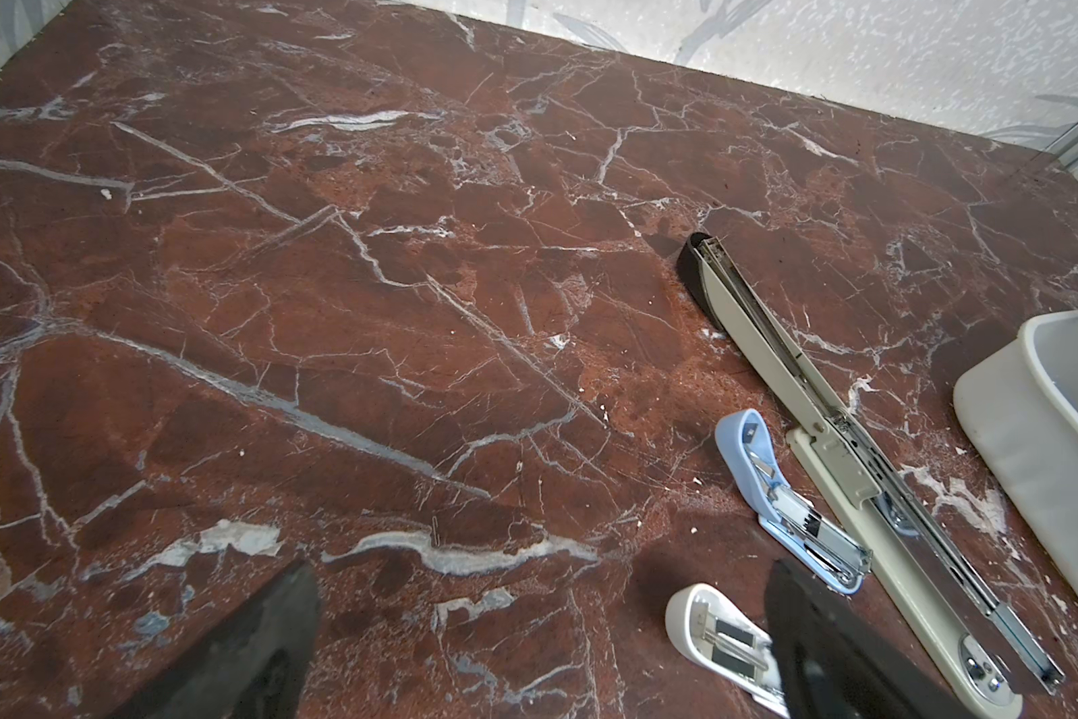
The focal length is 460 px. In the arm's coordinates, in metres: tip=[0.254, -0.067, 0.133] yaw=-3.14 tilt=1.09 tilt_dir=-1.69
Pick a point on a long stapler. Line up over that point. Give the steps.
Long stapler: pixel (994, 663)
Where the gripper would land: (467, 632)
Error right in the image ≈ 0.254 m
Error up in the image ≈ -0.012 m
Image right, in the arm's axes = (cos(yaw), sin(yaw)) = (cos(-3.14), sin(-3.14)) = (-1.000, -0.002)
Image up, in the arm's axes = (-sin(yaw), cos(yaw)) = (0.002, -1.000)
Move = error right * image right + error up * image up = 0.254 * (-1.000, -0.002) + (-0.012) * (0.002, -1.000) = (-0.254, 0.011) m
New position = tip + move = (0.254, -0.067) + (-0.254, 0.011) = (0.000, -0.056) m
Distance to move = sqrt((-0.254)^2 + 0.011^2) = 0.254 m
Lined up before the move (within 0.02 m)? 0.254 >= 0.02, so no
